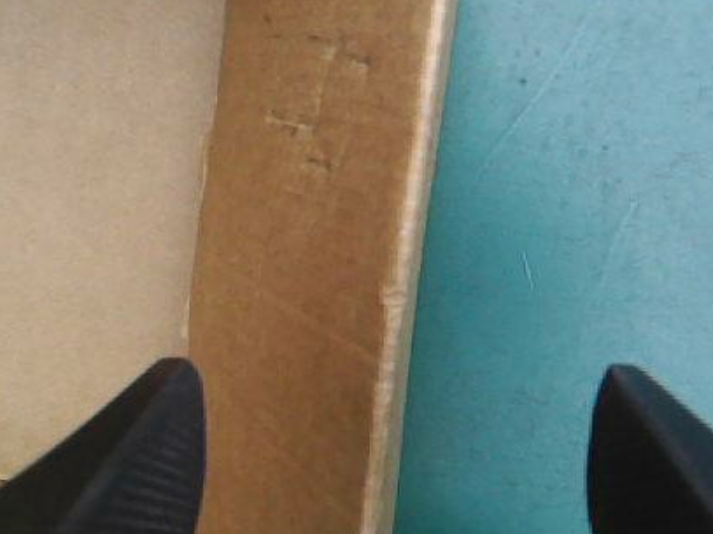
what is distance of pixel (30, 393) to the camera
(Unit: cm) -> Roughly 27.7 cm from the viewpoint.
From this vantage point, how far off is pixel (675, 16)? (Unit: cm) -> It's 24.5 cm away.
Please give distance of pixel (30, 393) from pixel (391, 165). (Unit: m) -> Somewhere around 0.167 m.
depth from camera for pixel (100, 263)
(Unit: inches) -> Roughly 10.6 in.
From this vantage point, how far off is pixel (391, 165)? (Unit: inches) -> Close to 6.4 in.
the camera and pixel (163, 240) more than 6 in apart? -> yes
